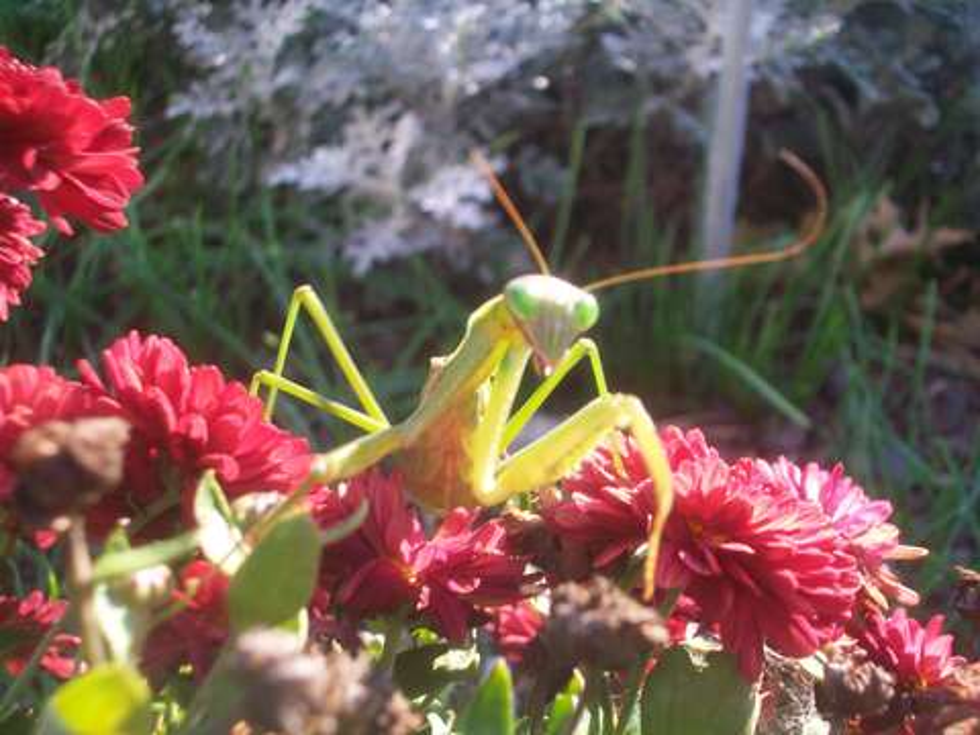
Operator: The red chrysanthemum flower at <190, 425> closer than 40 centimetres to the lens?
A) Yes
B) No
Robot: A
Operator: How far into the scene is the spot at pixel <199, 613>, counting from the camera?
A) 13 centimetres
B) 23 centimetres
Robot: B
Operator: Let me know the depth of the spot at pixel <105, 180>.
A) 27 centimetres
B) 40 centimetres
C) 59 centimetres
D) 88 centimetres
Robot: A
